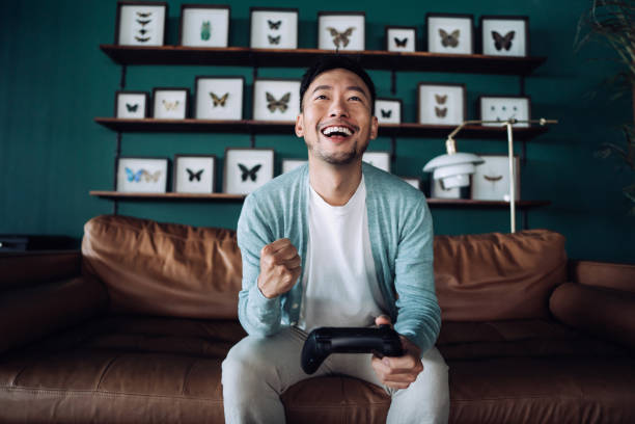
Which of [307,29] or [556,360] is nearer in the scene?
[556,360]

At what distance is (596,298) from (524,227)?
1.46 m

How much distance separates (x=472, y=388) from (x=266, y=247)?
0.67 meters

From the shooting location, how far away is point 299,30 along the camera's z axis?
2.71 metres

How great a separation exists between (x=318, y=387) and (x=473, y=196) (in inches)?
81.6

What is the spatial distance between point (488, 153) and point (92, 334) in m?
2.65

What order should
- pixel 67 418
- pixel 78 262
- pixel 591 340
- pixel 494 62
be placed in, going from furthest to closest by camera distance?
pixel 494 62 > pixel 78 262 > pixel 591 340 > pixel 67 418

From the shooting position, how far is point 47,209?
2.60 meters

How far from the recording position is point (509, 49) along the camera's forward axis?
2635mm

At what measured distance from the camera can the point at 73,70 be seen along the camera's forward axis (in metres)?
2.68

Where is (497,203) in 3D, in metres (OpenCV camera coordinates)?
(1.24, -0.06, 2.43)

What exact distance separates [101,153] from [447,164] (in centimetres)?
244

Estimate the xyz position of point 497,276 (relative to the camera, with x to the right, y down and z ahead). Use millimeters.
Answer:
(799, 288, 1562)

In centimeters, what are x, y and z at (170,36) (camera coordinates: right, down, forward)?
(-112, -133, 269)

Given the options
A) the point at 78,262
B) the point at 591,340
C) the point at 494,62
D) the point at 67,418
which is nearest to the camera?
the point at 67,418

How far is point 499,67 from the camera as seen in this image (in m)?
2.60

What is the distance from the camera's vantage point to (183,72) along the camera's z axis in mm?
2670

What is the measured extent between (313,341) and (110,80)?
2780mm

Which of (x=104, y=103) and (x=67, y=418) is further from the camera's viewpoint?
(x=104, y=103)

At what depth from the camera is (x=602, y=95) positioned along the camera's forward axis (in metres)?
2.72

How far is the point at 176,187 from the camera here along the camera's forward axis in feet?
8.38

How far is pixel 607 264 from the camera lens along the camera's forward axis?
1.47m

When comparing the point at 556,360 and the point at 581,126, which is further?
the point at 581,126
